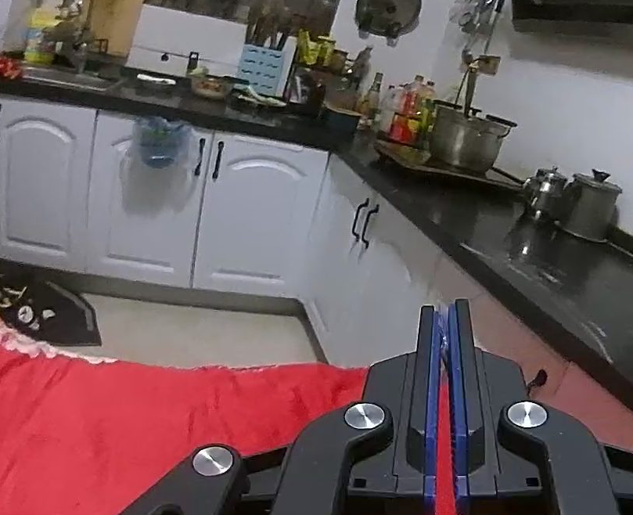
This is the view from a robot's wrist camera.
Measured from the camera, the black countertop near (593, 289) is 72.7 centimeters away.
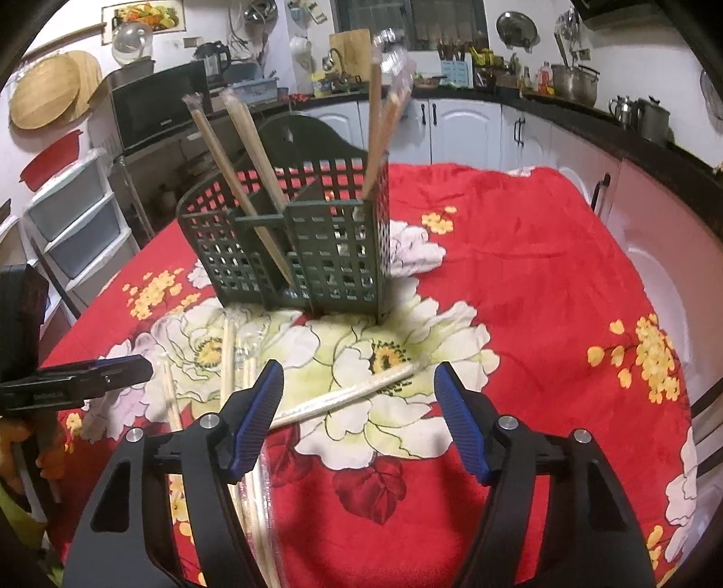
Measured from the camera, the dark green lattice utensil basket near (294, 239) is 19.3 centimeters away.
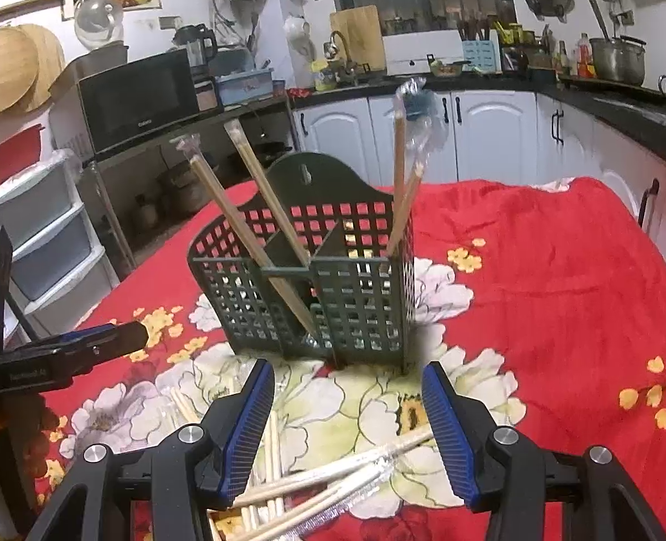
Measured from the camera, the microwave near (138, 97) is 84.8 centimeters away.
